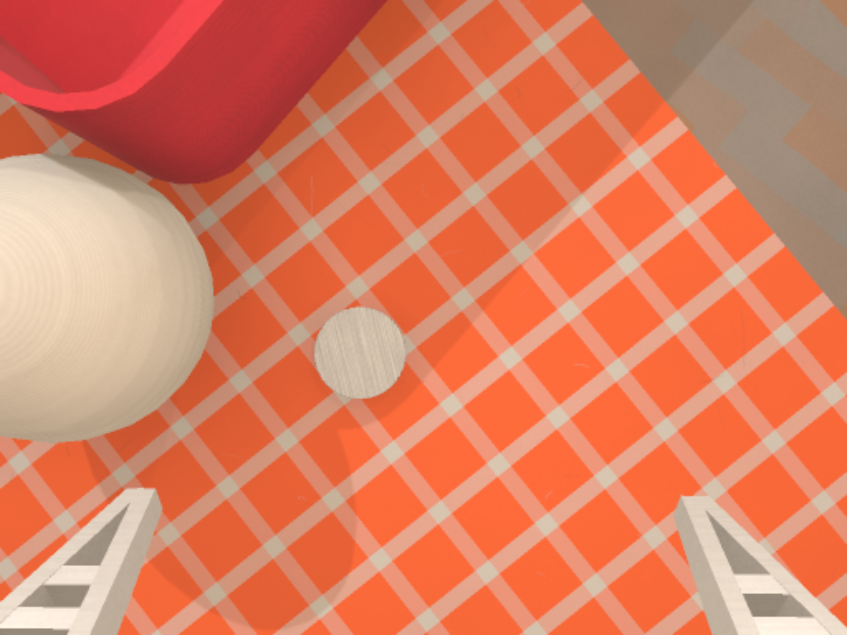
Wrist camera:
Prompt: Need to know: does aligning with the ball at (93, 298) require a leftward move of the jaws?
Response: Yes.

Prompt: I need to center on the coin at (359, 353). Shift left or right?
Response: Left.

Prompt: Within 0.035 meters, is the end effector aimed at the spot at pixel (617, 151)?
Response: No.

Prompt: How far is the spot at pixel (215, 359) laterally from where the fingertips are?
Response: Left by 0.059 meters.

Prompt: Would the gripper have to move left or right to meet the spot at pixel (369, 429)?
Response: Left.

